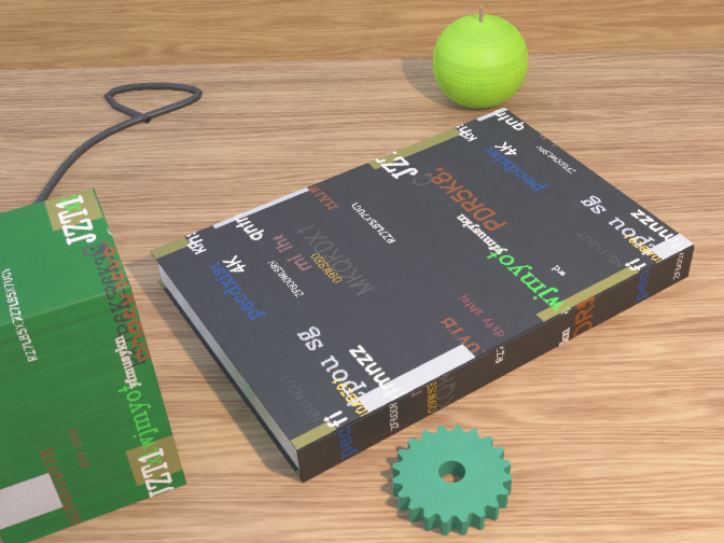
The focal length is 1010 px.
Q: The spot at pixel [367, 217] and the gear at [451, 498]: which one is nearer to the camera?
A: Closer: the gear at [451, 498]
Q: how far away is the book at [413, 282] from the camera in this shot
Round it.
A: It's about 51cm away.
Q: How far into the scene is the spot at pixel [386, 141], counting from the camera? Round it.
A: I'd say 65cm.
Q: How far into the scene is the spot at pixel [423, 37], counting from the camera? Round it.
A: It's roughly 104cm from the lens.
